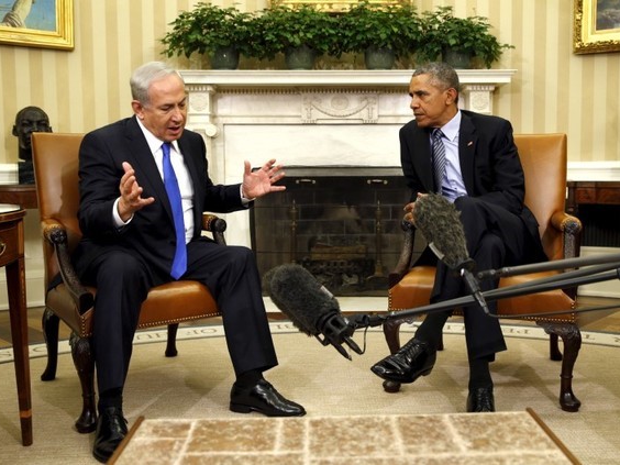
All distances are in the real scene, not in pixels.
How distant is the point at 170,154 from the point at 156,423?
1.89 m

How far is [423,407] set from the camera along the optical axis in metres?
3.08

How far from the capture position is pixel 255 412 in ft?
10.0

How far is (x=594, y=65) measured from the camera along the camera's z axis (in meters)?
5.53

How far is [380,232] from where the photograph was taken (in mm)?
5632

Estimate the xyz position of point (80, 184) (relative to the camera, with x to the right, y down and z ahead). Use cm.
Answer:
(-92, -20, 313)

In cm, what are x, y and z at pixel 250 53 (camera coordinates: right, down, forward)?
(-42, -125, 540)

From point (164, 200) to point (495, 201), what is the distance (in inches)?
55.0

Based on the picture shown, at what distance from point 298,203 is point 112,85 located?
5.28 ft

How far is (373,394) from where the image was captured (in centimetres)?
325

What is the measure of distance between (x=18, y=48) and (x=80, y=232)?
104 inches

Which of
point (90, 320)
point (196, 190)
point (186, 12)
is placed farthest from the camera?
point (186, 12)

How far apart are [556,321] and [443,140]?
39.4 inches

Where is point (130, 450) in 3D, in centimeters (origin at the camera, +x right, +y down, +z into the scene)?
(-32, 39, 139)

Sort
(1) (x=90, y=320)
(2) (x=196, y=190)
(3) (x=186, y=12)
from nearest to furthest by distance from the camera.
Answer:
(1) (x=90, y=320) → (2) (x=196, y=190) → (3) (x=186, y=12)

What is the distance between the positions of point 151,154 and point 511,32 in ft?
11.5

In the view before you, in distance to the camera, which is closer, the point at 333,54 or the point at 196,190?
the point at 196,190

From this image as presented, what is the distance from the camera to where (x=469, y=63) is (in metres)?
5.54

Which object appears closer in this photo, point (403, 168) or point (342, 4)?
point (403, 168)

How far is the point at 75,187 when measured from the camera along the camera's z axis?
3.36 metres

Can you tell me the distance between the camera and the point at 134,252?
306 cm

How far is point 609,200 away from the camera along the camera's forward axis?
15.8 feet

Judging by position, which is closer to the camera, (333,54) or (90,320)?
(90,320)
